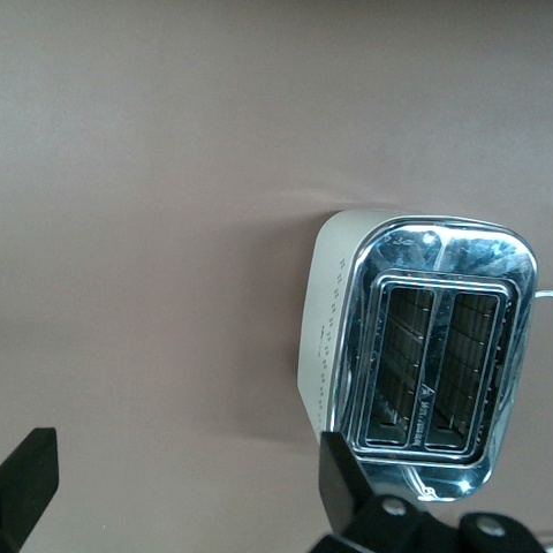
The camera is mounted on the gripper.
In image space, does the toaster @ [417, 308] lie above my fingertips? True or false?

true

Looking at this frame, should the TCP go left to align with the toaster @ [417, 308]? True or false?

false

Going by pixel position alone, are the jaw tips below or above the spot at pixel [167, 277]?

below

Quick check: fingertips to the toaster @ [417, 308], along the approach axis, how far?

8.1 inches

